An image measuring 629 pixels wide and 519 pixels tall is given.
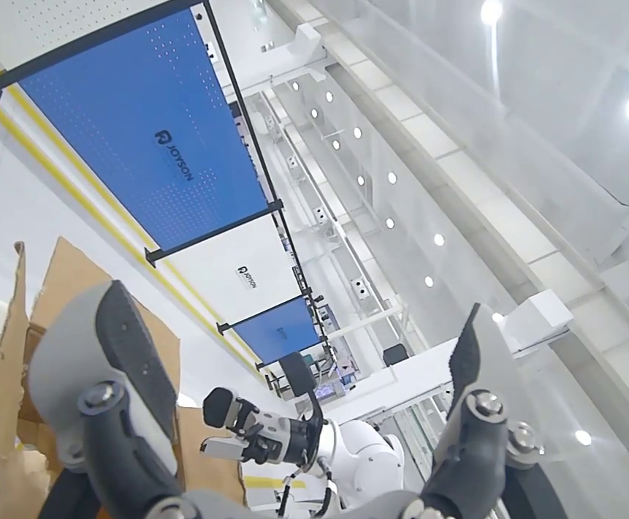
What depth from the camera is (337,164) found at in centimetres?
946.7

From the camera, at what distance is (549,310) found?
6.122 m

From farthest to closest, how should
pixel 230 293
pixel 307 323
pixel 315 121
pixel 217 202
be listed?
pixel 315 121 → pixel 307 323 → pixel 230 293 → pixel 217 202

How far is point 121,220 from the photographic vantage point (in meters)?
2.415

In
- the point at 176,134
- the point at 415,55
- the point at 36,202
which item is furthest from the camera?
the point at 415,55

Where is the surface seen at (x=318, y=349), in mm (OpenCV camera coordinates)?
(72, 1296, 4965)

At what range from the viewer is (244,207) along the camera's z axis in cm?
273.3

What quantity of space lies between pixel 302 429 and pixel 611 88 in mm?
6850

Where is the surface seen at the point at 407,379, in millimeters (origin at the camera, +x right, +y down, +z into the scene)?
(1773, 2288, 6502)

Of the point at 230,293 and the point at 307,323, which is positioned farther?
the point at 307,323

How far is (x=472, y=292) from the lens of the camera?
8.147 m

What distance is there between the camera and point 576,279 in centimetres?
646.1

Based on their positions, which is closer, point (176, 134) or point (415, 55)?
point (176, 134)

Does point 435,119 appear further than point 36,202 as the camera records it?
Yes

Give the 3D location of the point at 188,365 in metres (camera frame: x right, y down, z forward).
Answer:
(-0.992, 0.840, 2.654)

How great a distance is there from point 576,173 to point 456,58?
10.697 feet

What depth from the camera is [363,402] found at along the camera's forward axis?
20.905 feet

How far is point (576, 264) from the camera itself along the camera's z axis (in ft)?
21.621

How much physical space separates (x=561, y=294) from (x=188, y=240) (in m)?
6.609

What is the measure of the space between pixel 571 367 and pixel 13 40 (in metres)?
8.887

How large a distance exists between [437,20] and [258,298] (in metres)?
6.971

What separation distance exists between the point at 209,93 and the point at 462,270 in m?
7.526

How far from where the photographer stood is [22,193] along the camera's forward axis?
1.581m
